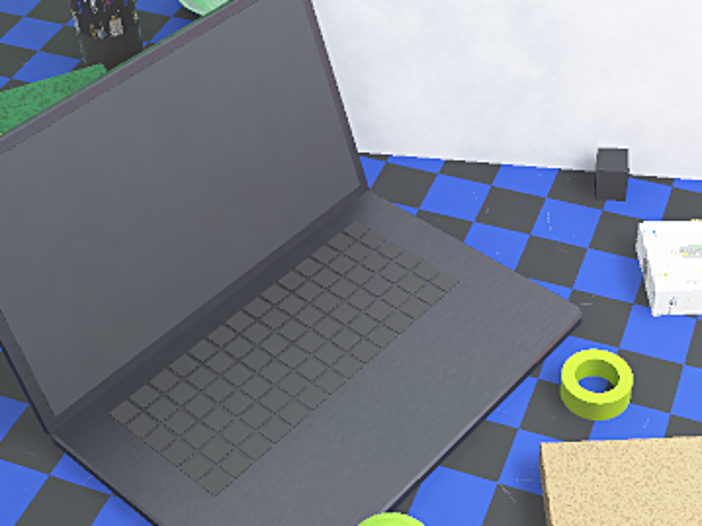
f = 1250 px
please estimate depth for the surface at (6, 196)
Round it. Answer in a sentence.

I'd estimate 83cm.

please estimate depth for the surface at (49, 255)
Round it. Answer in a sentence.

I'd estimate 87cm.

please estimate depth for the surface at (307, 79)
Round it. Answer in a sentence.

I'd estimate 99cm.

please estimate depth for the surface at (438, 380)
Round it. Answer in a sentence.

I'd estimate 91cm.

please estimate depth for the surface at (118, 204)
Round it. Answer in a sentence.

I'd estimate 89cm.

